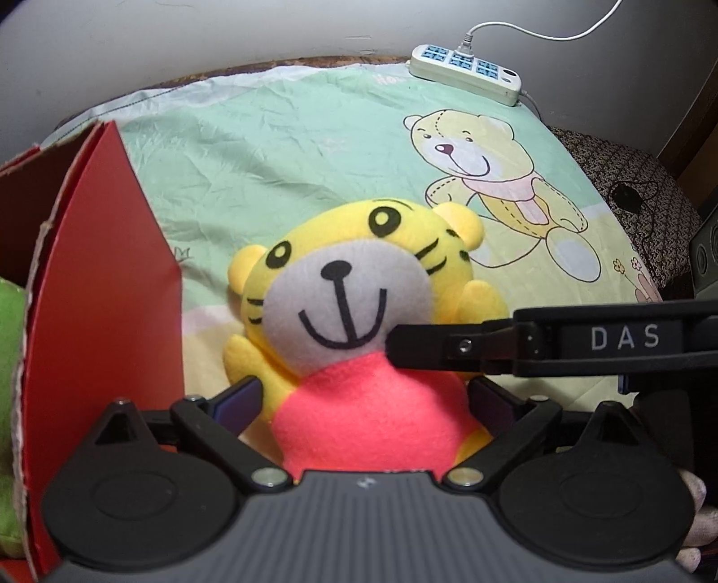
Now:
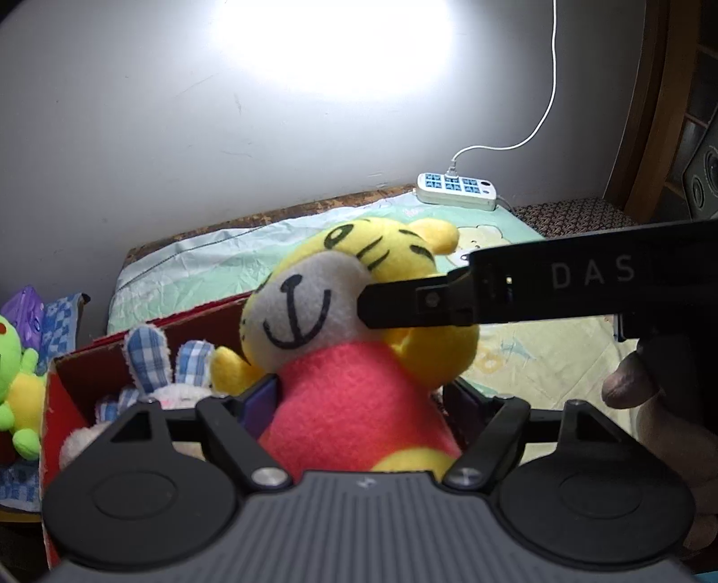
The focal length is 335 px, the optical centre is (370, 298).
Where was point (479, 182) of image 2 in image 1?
[501, 69]
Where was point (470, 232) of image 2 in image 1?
[466, 121]
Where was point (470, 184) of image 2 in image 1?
[486, 68]
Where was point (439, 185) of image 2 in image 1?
[441, 58]
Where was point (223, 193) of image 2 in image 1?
[157, 52]
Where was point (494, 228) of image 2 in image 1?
[505, 125]
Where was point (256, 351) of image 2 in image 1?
moved
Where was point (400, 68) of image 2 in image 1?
out of view
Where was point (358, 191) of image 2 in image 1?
[333, 54]
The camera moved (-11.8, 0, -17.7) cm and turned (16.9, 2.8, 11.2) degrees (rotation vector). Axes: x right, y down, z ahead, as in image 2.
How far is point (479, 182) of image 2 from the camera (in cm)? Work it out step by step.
Match in image 1: (501, 69)
Lens distortion: too large to triangulate
Estimated depth: about 67.8 cm
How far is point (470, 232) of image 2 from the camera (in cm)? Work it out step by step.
Match in image 1: (466, 121)
Lens distortion: too large to triangulate
Estimated depth: about 57.9 cm
